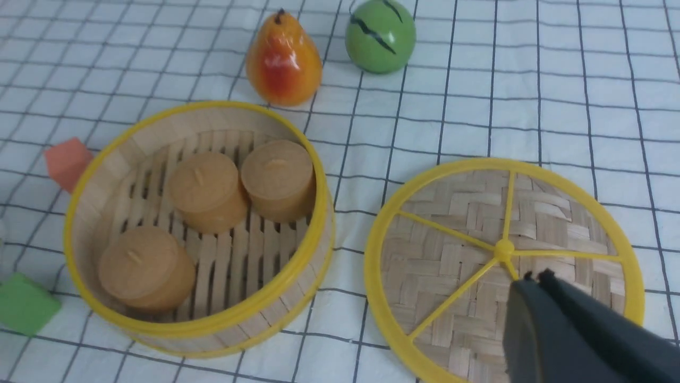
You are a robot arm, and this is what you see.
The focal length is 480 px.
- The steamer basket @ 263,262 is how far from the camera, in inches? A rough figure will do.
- around 16in
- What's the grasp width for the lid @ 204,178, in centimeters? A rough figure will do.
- around 6cm
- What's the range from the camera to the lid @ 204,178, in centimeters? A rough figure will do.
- around 41cm
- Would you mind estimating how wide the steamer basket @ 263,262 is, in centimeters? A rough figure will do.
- around 22cm
